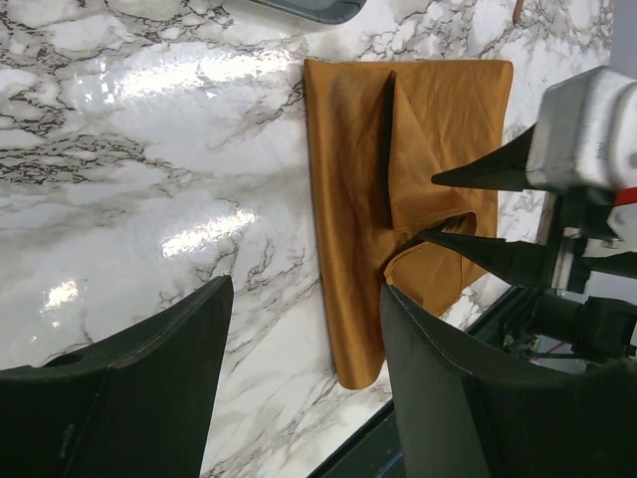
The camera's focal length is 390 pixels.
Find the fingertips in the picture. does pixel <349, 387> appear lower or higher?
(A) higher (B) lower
B
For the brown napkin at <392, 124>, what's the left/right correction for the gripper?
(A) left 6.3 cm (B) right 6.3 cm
B
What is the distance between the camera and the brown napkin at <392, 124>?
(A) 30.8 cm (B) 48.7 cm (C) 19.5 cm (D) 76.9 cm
A
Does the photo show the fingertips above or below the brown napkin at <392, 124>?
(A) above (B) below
B
